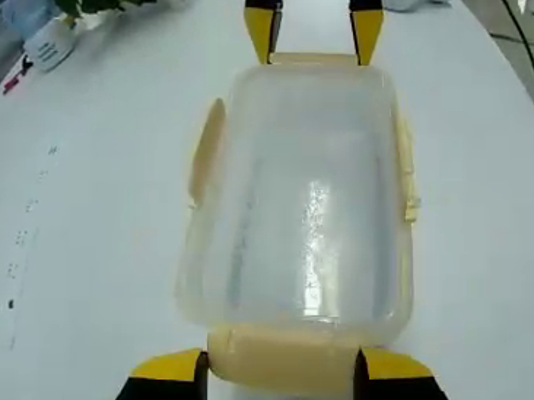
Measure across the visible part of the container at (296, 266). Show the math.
Physical size ~ 14.9 cm
Opposite edges: (191, 224), (411, 231)
Size in the image = sqrt((411 - 191)**2 + (231 - 224)**2) = 220 px
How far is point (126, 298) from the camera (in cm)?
21.5
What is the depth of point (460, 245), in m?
0.204
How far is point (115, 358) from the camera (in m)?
0.193
